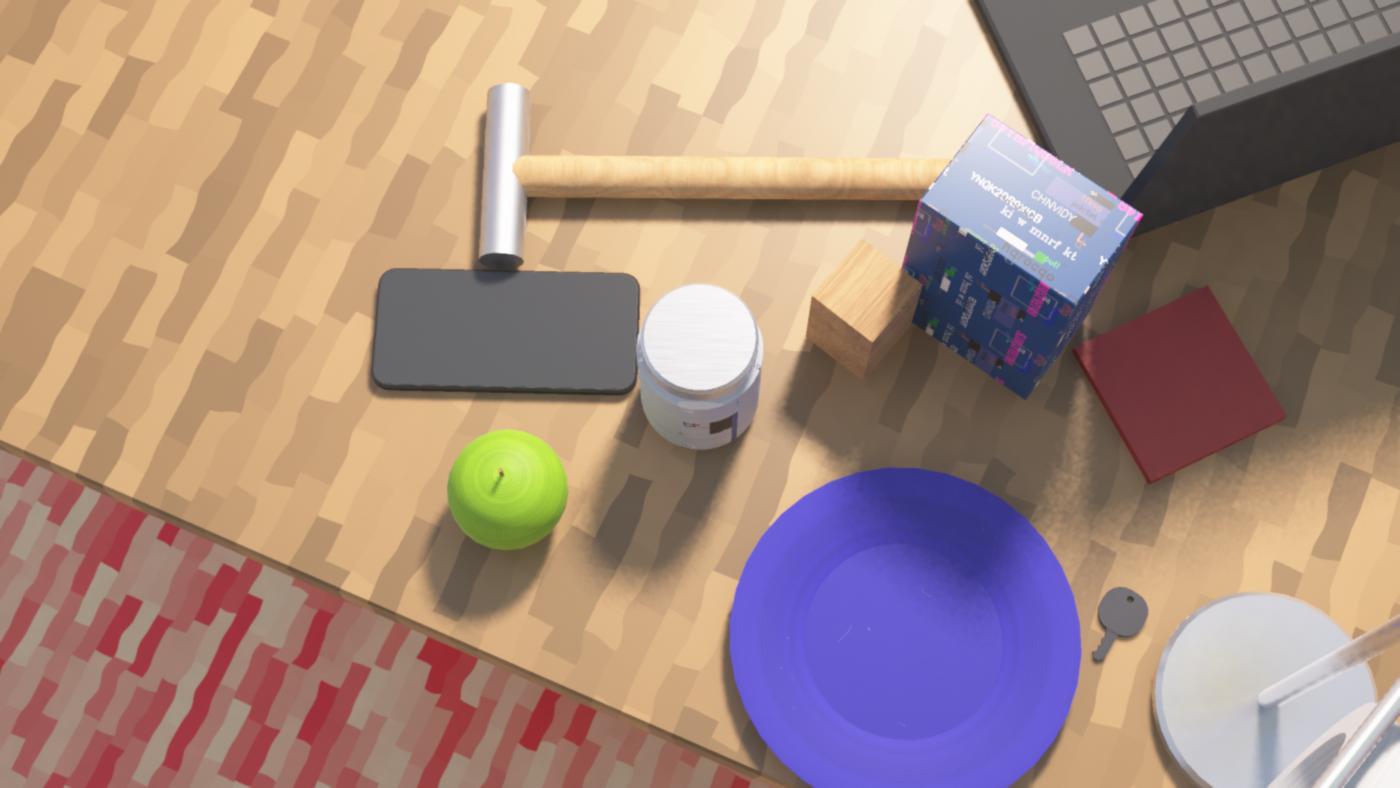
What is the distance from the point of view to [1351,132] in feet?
3.511

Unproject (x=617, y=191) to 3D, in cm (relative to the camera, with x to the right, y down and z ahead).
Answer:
(-4.9, -12.1, 111.9)

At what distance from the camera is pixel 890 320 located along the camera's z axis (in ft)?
3.413

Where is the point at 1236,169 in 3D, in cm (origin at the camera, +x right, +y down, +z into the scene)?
(30.1, -12.6, 105.2)

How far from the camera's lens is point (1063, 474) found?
108.2cm

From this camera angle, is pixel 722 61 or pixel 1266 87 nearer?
pixel 1266 87

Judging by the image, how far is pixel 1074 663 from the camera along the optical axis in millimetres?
1033

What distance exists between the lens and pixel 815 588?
1057 millimetres

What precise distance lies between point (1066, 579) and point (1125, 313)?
6.76 inches

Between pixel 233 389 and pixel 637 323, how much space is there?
24.0 cm

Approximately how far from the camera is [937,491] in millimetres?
1066

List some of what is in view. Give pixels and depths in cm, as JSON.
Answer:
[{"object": "box", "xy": [1012, 254], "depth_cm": 95.6}, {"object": "hammer", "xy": [658, 177], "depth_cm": 111.4}]

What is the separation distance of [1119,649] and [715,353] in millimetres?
286

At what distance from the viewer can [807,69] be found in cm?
116.3

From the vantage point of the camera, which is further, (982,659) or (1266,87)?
(982,659)

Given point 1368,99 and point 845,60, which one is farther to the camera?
point 845,60

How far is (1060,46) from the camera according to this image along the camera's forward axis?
115.4 cm

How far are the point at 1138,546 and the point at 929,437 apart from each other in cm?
13.4
